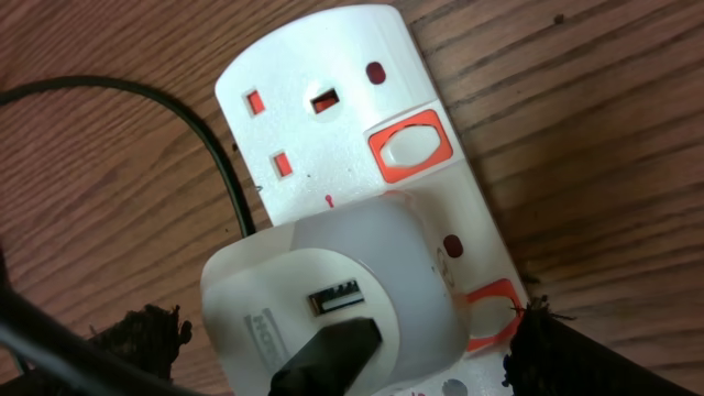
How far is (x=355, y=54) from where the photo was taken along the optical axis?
0.103m

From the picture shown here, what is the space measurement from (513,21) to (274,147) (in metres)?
0.085

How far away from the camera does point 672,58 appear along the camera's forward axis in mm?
100

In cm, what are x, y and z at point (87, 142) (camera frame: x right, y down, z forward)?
(-13.2, -2.7, 17.9)

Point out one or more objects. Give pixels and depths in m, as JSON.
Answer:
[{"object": "white adapter", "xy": [330, 286], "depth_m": 0.079}, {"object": "free outlet", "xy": [296, 127], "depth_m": 0.112}, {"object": "red switch", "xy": [492, 314], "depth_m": 0.104}, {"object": "strip", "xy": [319, 66], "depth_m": 0.107}]

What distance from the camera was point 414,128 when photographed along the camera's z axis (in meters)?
0.103

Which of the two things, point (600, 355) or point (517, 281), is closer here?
point (600, 355)

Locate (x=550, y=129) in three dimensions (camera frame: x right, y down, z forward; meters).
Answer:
(0.064, -0.021, 0.112)

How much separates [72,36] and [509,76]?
0.652 ft

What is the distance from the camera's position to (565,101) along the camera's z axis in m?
0.109

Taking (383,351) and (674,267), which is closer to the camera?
(383,351)

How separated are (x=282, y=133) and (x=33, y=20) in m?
0.166

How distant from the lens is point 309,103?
11.0 centimetres

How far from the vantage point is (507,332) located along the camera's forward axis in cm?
10.3

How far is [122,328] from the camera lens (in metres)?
0.077

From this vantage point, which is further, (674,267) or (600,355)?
(674,267)

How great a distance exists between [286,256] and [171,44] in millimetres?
125

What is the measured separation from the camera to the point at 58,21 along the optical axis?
0.567ft
